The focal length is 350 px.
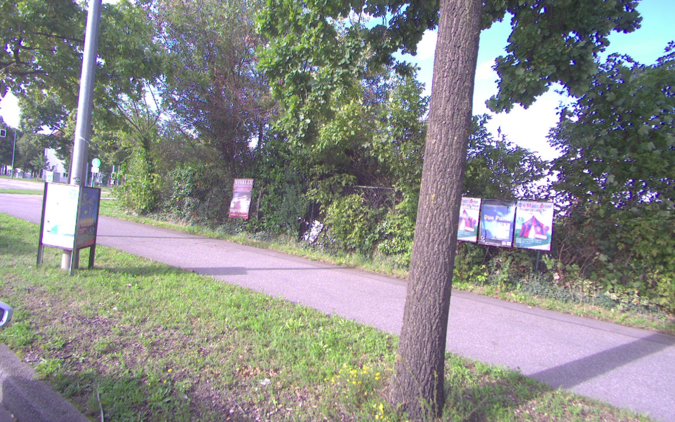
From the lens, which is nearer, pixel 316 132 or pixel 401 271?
pixel 316 132

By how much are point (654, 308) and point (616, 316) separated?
549 mm

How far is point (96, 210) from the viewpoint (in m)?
5.41

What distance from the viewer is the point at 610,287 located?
5.91 metres

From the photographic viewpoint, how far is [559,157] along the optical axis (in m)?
7.26

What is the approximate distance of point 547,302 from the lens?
6.12 metres

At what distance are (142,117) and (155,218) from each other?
12.1 ft

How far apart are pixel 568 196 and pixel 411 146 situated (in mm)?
3135

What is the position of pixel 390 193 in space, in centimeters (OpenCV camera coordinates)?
(120, -61, 817)

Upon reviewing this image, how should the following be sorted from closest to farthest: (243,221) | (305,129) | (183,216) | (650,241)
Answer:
1. (305,129)
2. (650,241)
3. (243,221)
4. (183,216)

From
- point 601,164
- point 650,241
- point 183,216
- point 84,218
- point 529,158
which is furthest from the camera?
point 183,216

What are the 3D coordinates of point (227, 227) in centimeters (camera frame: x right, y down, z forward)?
(-347, 22, 1077)

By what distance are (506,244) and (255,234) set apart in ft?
22.1

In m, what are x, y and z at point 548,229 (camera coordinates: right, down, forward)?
(3.84, 0.16, 6.37)

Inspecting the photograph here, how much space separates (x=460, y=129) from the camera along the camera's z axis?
7.18ft

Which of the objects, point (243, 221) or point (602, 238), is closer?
point (602, 238)

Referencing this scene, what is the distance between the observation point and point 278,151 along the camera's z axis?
10.2m

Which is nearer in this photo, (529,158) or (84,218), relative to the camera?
(84,218)

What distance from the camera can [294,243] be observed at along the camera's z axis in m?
9.34

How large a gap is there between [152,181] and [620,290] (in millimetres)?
13931

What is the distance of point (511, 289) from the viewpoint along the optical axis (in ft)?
21.6

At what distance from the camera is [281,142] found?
9.96 metres

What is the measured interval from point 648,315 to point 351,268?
5216 mm
